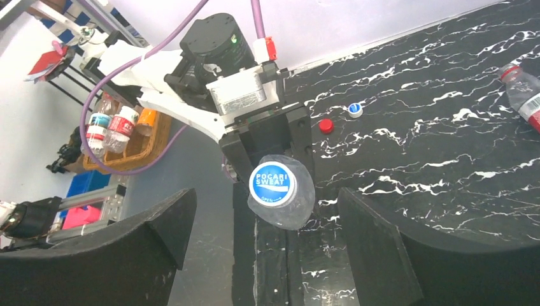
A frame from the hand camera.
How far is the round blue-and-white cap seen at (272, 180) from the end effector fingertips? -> Around 2.9 centimetres, I'd say.
